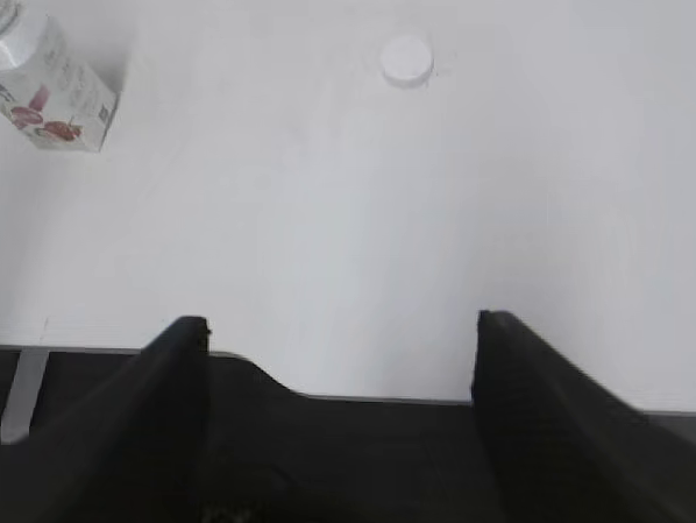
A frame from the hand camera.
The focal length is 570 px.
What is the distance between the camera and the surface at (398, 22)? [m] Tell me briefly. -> Roughly 0.47 metres from the viewpoint.
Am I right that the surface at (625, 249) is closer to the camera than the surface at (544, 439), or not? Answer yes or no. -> no
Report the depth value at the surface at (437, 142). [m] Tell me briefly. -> Close to 0.42 metres.
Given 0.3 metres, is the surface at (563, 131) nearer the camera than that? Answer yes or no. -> no
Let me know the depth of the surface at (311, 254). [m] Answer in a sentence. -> It's about 0.40 metres away.
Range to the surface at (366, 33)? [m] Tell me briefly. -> Estimated at 0.47 metres.
